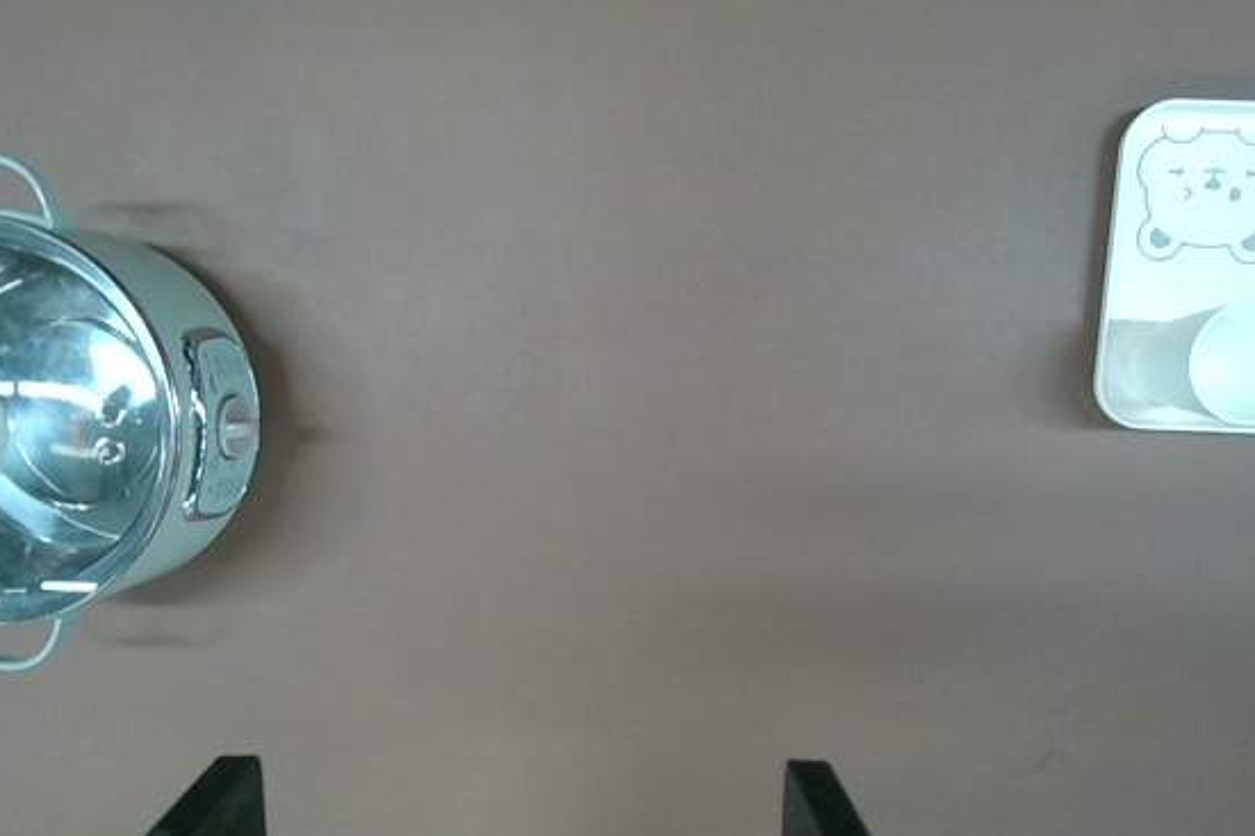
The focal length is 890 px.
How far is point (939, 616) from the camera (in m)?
0.642
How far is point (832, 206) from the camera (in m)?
0.612
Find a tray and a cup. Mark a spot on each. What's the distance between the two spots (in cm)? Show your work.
Tray: pixel (1108, 329), depth ≈ 60.9 cm
Cup: pixel (1244, 363), depth ≈ 51.5 cm
Gap in the image plane ≈ 4.3 cm
Depth gap = 60.9 − 51.5 = 9.4 cm
Distance = √(gap in the image plane² + depth gap²) = √(4.3² + 9.4²) = 10.3 cm
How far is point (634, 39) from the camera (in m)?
0.604
